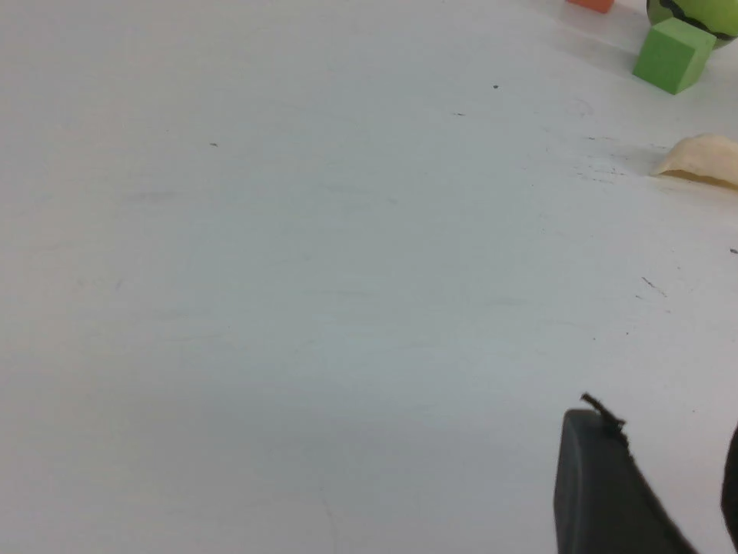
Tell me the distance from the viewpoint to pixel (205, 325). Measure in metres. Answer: Roughly 0.273 m
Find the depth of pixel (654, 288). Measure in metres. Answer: Roughly 0.320 m
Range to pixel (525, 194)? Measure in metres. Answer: Roughly 0.364 m
